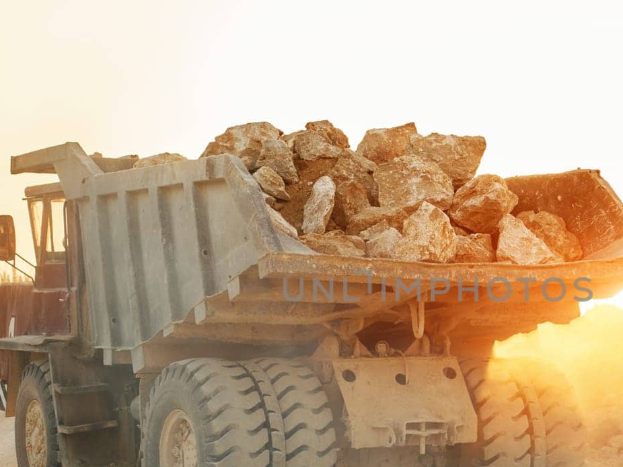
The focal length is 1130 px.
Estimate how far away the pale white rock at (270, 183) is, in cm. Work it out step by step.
Edges: (261, 166), (284, 201)
Real size ≈ 29.4 cm
Size in the image = √((284 − 261)² + (201 − 166)²) = 42 px
Depth = focal length × real size ÷ size in the image = 1130 × 29.4 ÷ 42 = 791.0 cm
